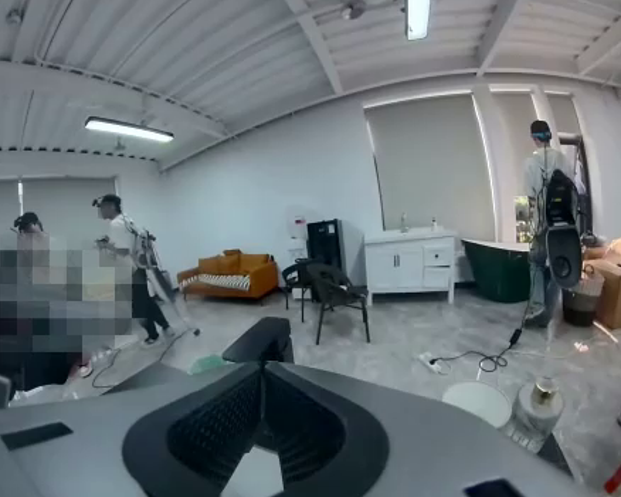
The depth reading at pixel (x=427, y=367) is 1.36 m.
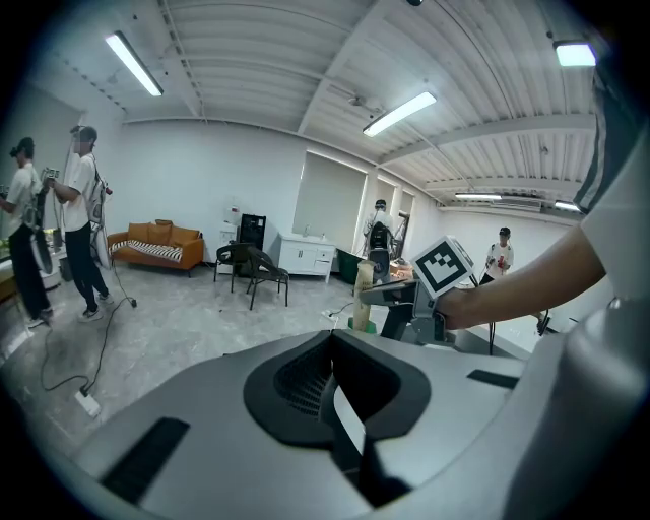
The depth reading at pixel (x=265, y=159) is 2.42 m.
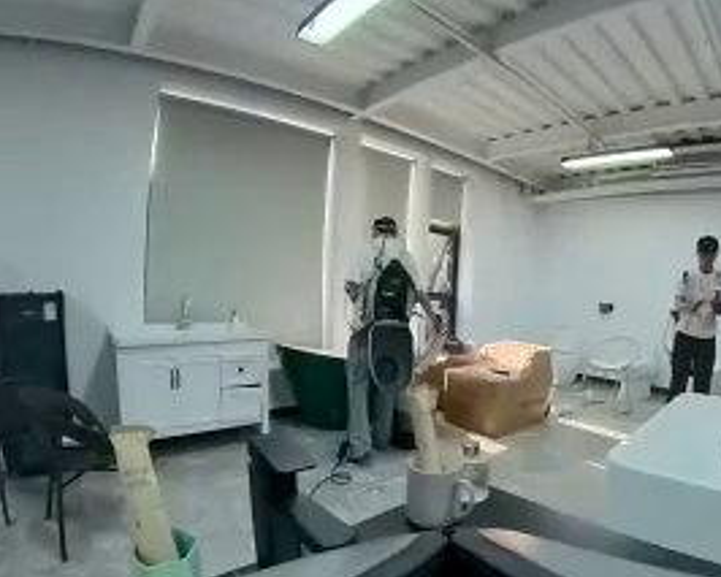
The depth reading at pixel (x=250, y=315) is 3.38 m.
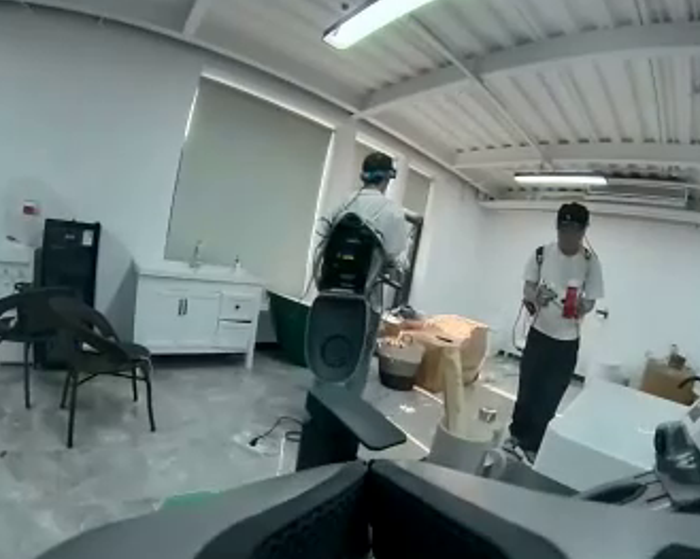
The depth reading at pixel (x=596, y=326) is 3.72 m.
